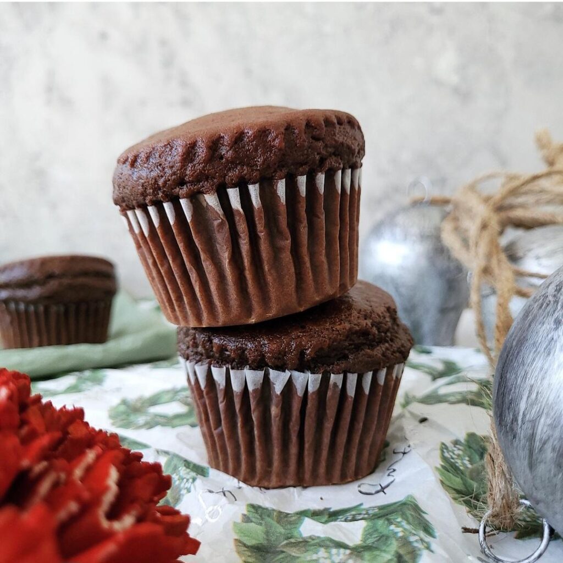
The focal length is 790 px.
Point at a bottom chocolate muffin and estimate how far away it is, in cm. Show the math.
Pixel: (299, 390)
Edges: (202, 428), (411, 346)
Span in the image = √((411 − 202)² + (428 − 346)²) = 225 px
Actual span ≈ 6.4 cm
Depth = focal length × actual span / span in the image = 790 × 6.4 / 225 = 22.5 cm
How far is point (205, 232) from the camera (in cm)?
21.5
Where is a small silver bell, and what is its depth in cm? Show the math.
Pixel: (417, 270)
Edges: (396, 211), (445, 345)
Span in the image = √((445 − 396)² + (345 − 211)²) = 143 px
Actual span ≈ 5.9 cm
Depth = focal length × actual span / span in the image = 790 × 5.9 / 143 = 32.6 cm
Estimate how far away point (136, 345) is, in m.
0.340
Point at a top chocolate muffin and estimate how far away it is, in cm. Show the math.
Pixel: (236, 151)
Edges: (113, 177), (359, 130)
Span in the image = √((359 − 113)² + (177 − 130)²) = 250 px
Actual span ≈ 6.6 cm
Depth = focal length × actual span / span in the image = 790 × 6.6 / 250 = 20.9 cm
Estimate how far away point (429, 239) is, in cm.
32.4
